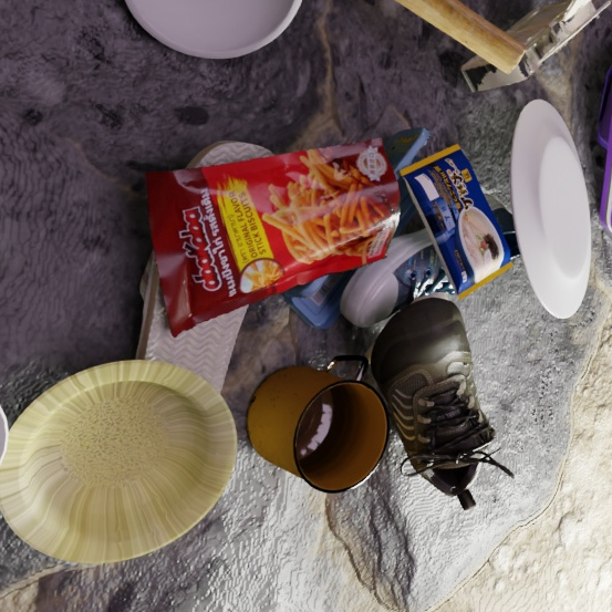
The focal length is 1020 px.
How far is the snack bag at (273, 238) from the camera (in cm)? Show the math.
Edge pixels: (152, 254), (398, 219)
Real size parallel to the image plane: about 21.0 cm
Size in pixels = sqrt((398 - 152)^2 + (254 - 219)^2) = 248 px
Distance = focal length * real size / size in pixels = 1020 * 21.0 / 248 = 86.4 cm
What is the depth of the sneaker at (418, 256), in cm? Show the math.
Edge pixels: (339, 310), (511, 229)
Real size parallel to the image plane: about 19.1 cm
Size in pixels = sqrt((511 - 339)^2 + (310 - 229)^2) = 190 px
Distance = focal length * real size / size in pixels = 1020 * 19.1 / 190 = 102.5 cm
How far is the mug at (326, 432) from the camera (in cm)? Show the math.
Edge pixels: (246, 423), (389, 423)
Real size parallel to the image plane: about 13.2 cm
Size in pixels = 389 - 246 = 143 px
Distance = focal length * real size / size in pixels = 1020 * 13.2 / 143 = 94.2 cm
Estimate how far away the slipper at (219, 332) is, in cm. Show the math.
Edge pixels: (240, 141), (173, 365)
Real size parallel to the image plane: about 20.1 cm
Size in pixels = sqrt((240 - 173)^2 + (365 - 141)^2) = 234 px
Distance = focal length * real size / size in pixels = 1020 * 20.1 / 234 = 87.6 cm
